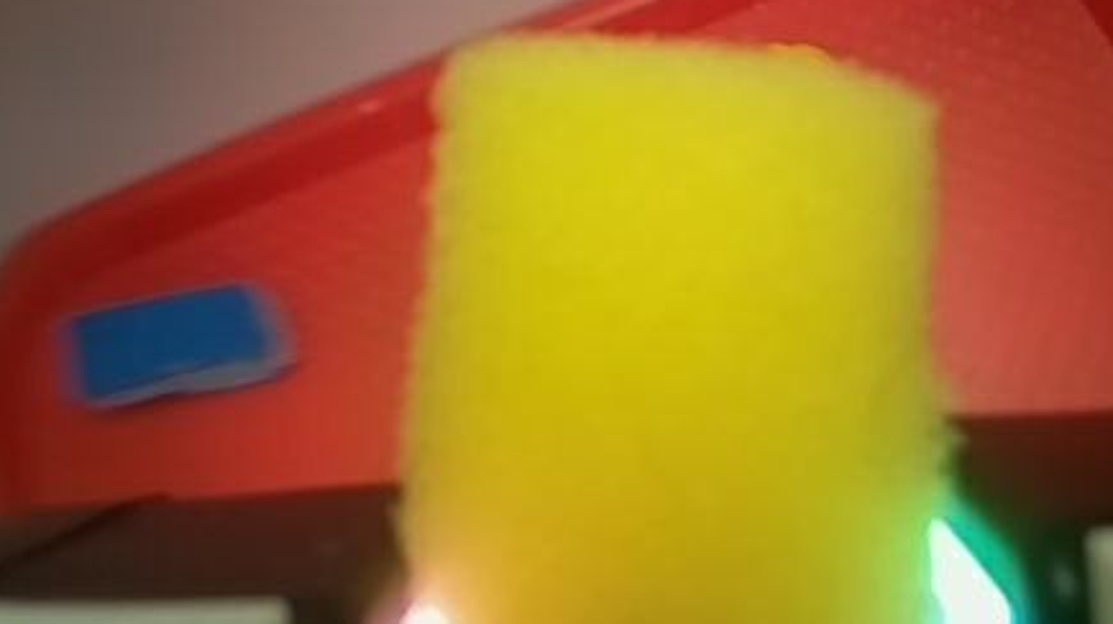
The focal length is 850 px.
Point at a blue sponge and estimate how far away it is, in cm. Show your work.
Location: (172, 343)
Opposite edges: (166, 295), (185, 396)
Size in pixels = √((185 − 166)² + (396 − 295)²) = 103 px
Physical size ≈ 3.2 cm
Distance from the camera = focal length × physical size ÷ size in pixels = 850 × 3.2 ÷ 103 = 26.4 cm
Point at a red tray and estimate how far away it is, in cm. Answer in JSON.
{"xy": [1086, 193], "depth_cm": 24.9}
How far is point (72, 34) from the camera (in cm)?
21.4
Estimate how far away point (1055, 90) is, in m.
0.260
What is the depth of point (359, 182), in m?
0.272
